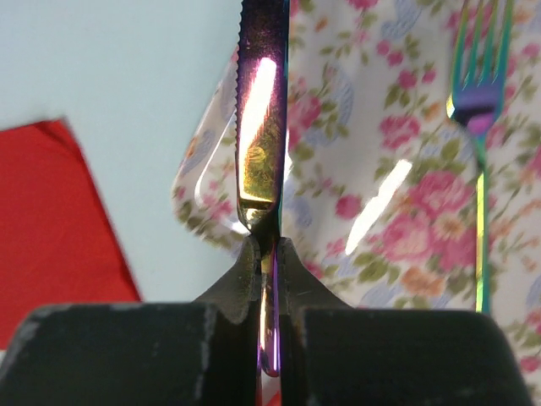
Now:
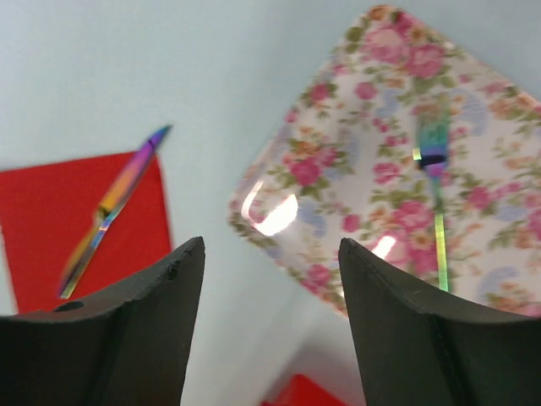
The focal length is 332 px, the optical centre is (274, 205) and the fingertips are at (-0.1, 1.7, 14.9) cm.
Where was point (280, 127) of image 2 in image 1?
[228, 72]
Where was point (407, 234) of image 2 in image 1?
[430, 219]
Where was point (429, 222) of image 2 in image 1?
[465, 201]
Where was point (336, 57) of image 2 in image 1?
out of view
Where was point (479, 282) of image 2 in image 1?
[532, 280]
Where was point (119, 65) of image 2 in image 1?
out of view
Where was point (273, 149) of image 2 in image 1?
[223, 108]
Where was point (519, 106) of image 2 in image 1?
out of view
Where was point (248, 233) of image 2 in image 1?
[206, 228]
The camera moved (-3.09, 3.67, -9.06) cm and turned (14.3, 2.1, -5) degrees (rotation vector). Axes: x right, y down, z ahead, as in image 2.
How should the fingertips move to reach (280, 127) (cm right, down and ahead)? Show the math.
In image 1: (228, 72)
Lens distortion: small
Corrected for the turn = (228, 72) rotated by (-14.3, -2.1, 5) degrees = (227, 157)
Disparity in x = 227 - 280 = -53 px
Pixels from centre = 227 - 274 = -47 px
Depth = (focal length · move right - pixels from centre · move ahead) / disparity = (332 · (-3.09) - (-47) · (-9.06)) / (-53) = (-1025.88 - 425.82) / (-53) = -1451.7 / (-53) = 27.4 cm
Right of the camera = (x - centre x) · depth / focal length = (280 - 274) · 27.4 / 332 = 0.5 cm
Down from the camera = (y - centre y) · depth / focal length = (127 - 205) · 27.4 / 332 = -6.4 cm
From the fingertips = (right, down, depth) - fingertips = (0.5, -6.4, 27.4) - (-0.1, 1.7, 14.9) = (0.6, -8.1, 12.5) cm
Is that point where the fingertips would close? no
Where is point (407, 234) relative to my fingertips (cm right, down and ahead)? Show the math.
In image 1: (430, 219)
Lens distortion: small
Corrected for the turn = (430, 219) rotated by (-14.3, -2.1, 5) degrees = (417, 317)
Disparity in y = 317 - 234 = 83 px
Pixels from centre = 317 - 205 = 112 px
Depth = (focal length · move down - pixels from centre · move ahead) / disparity = (332 · 3.67 - 112 · (-9.06)) / 83 = (1218.44 - (-1014.72)) / 83 = 2233.16 / 83 = 26.9 cm
Right of the camera = (x - centre x) · depth / focal length = (407 - 274) · 26.9 / 332 = 10.8 cm
Down from the camera = (y - centre y) · depth / focal length = (234 - 205) · 26.9 / 332 = 2.3 cm
From the fingertips = (right, down, depth) - fingertips = (10.8, 2.3, 26.9) - (-0.1, 1.7, 14.9) = (10.9, 0.6, 12.0) cm
Is that point where the fingertips would close? no
